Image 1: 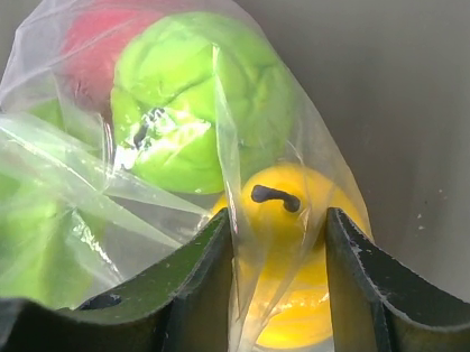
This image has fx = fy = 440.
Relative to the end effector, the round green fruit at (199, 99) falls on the left.
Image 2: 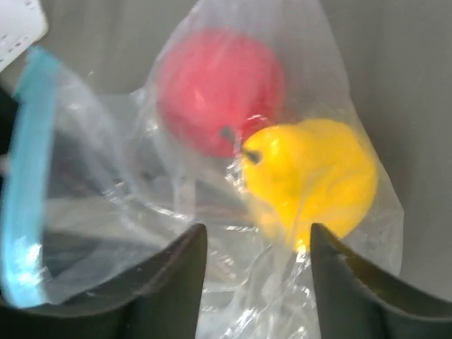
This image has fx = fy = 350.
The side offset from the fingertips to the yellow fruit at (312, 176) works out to 1 in right.
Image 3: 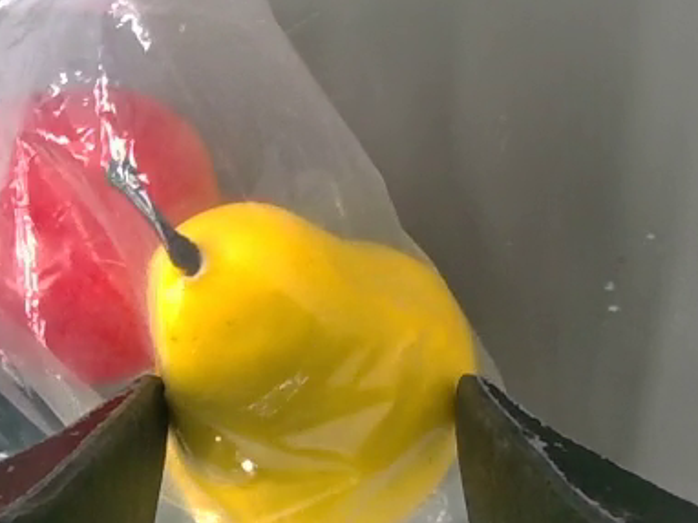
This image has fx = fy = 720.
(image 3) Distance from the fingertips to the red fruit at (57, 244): 3 in.
